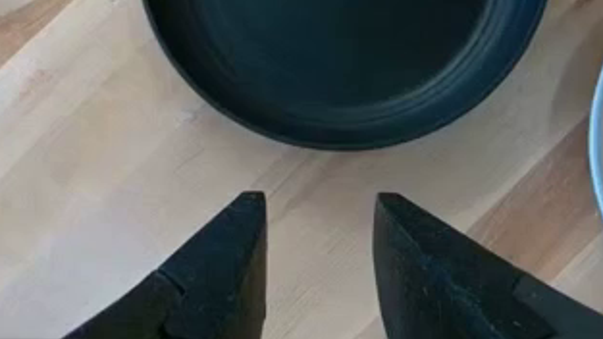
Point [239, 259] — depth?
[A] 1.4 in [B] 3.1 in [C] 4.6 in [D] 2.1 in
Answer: B
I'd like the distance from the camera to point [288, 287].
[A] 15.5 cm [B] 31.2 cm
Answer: B
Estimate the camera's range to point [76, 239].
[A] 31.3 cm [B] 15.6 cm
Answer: A
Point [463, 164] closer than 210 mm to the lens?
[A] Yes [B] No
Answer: B
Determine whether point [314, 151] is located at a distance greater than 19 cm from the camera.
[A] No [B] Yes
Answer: B
